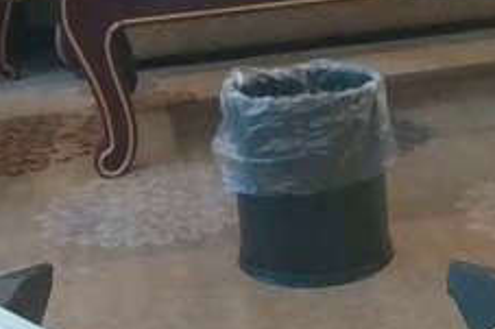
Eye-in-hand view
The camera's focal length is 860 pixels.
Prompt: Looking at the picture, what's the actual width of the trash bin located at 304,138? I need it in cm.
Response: 22.2 cm

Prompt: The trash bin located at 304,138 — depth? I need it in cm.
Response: 112.9 cm

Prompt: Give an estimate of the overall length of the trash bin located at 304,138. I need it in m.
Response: 0.333 m

